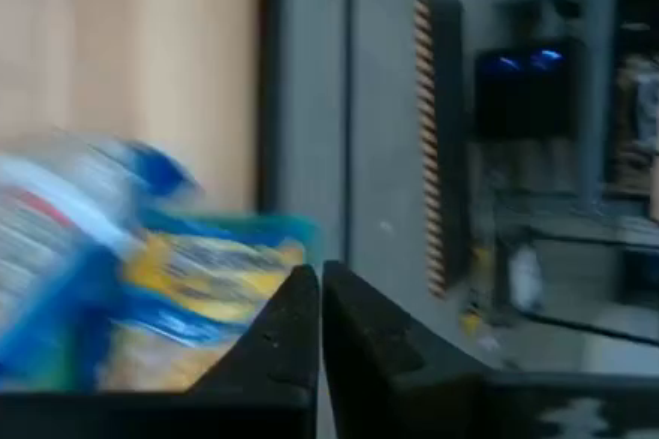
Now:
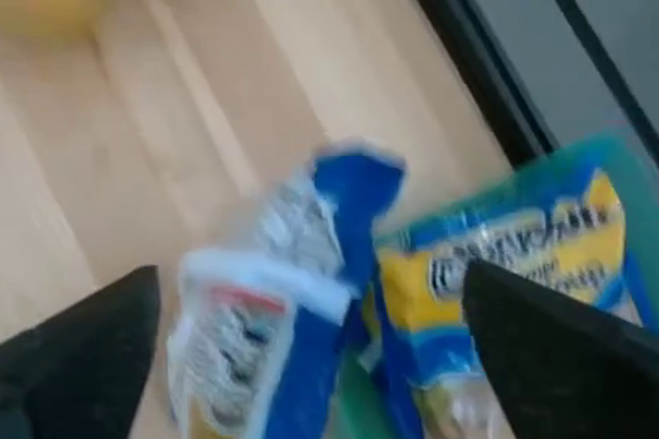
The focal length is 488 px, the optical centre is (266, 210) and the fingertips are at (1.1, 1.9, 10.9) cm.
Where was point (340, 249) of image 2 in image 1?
[132, 210]
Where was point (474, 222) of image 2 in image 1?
[205, 234]
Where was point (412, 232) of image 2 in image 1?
[160, 220]
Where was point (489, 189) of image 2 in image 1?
[224, 218]
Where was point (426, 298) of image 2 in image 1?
[156, 267]
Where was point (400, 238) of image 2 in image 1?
[148, 219]
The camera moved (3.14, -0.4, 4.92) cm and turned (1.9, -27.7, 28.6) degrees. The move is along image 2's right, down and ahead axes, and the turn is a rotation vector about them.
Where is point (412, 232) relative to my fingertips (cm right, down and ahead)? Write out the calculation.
In image 1: (160, 220)
Lens distortion: small
Without the rotation = (160, 220) rotated by (-1.9, 27.7, -28.6) degrees = (413, 227)
Shift in y = 227 - 232 = -5 px, too small to triangulate
Estimated depth ~ 20.7 cm
Right of the camera = (x - centre x) * depth / focal length = (412 - 266) * 20.7 / 488 = 6.2 cm
Down from the camera = (y - centre y) * depth / focal length = (232 - 210) * 20.7 / 488 = 0.9 cm
Offset = (right, down, depth) - fingertips = (6.2, 0.9, 20.7) - (1.1, 1.9, 10.9) = (5.1, -1.0, 9.8) cm
Between the fingers? no
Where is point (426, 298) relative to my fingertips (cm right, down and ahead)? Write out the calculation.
In image 1: (156, 267)
Lens distortion: small
Without the rotation = (156, 267) rotated by (-1.9, 27.7, -28.6) degrees = (434, 272)
Shift in y = 272 - 298 = -26 px
Pixels from centre = 272 - 210 = 62 px
Depth = (focal length * move down - pixels from centre * move ahead) / shift = (488 * (-0.4) - 62 * 4.92) / (-26) = (-195.2 - 305.04) / (-26) = -500.24 / (-26) = 19.2 cm
Right of the camera = (x - centre x) * depth / focal length = (426 - 266) * 19.2 / 488 = 6.3 cm
Down from the camera = (y - centre y) * depth / focal length = (298 - 210) * 19.2 / 488 = 3.5 cm
Offset = (right, down, depth) - fingertips = (6.3, 3.5, 19.2) - (1.1, 1.9, 10.9) = (5.2, 1.6, 8.3) cm
Between the fingers? no
